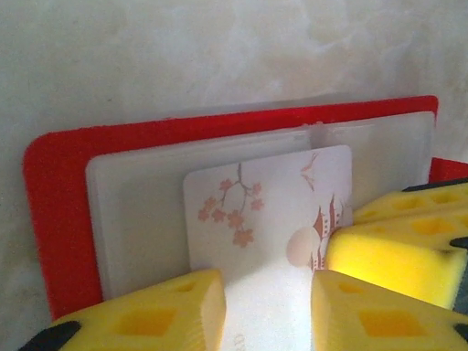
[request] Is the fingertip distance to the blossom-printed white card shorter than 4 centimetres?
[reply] Yes.
